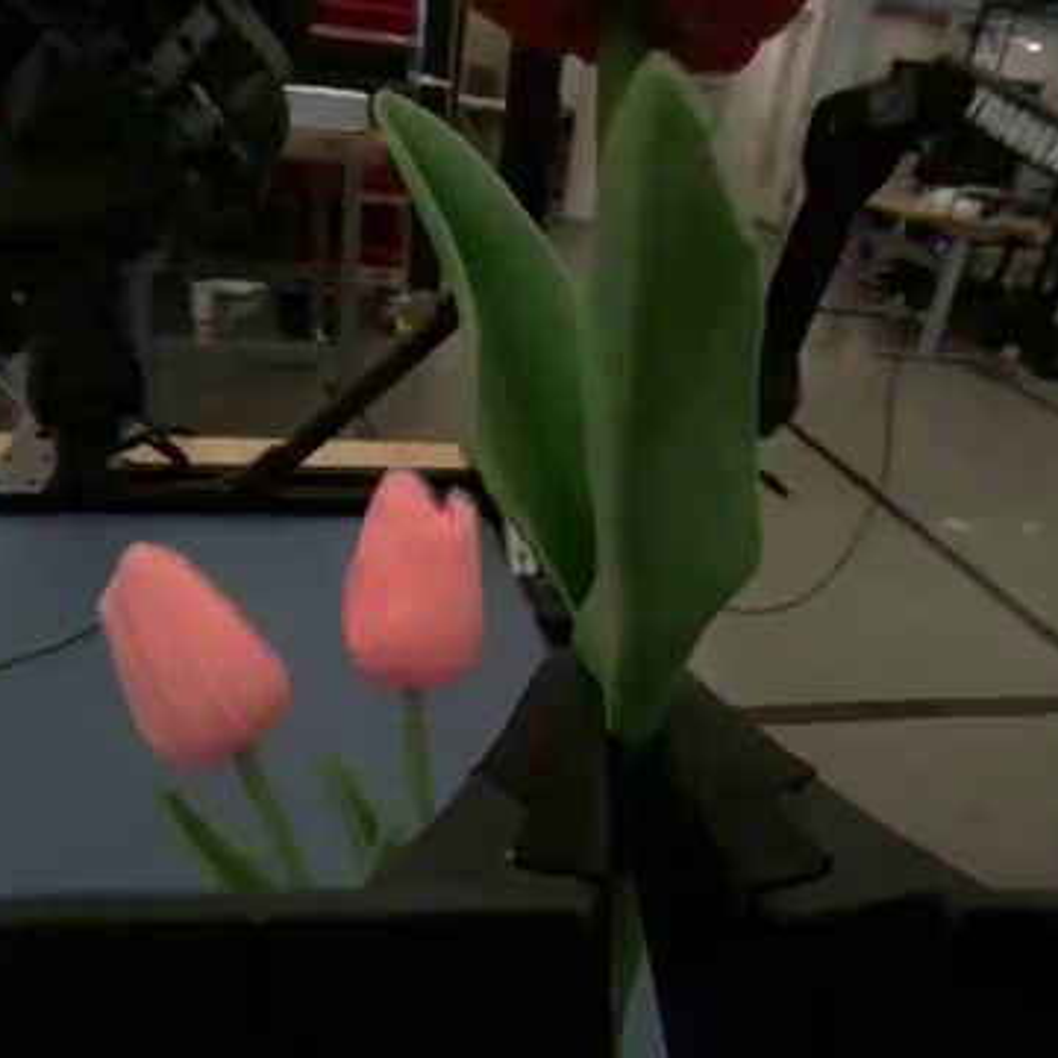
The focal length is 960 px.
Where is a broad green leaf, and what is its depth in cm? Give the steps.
Position in the image: (668, 371)
Opposite edges: (585, 396), (753, 400)
Apparent span = sqrt((753 - 585)^2 + (400 - 396)^2) = 168 px
Real span: about 1.5 cm
Distance from the camera = focal length * real span / apparent span = 960 * 1.5 / 168 = 8.6 cm
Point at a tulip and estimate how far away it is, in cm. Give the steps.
Position in the image: (198, 665)
Opposite edges: (171, 761), (275, 657)
Apparent span = sqrt((275 - 171)^2 + (761 - 657)^2) = 147 px
Real span: about 3.0 cm
Distance from the camera = focal length * real span / apparent span = 960 * 3.0 / 147 = 19.6 cm
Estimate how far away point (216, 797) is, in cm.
54.6
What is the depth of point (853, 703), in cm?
215.7
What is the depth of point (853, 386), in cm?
454.1
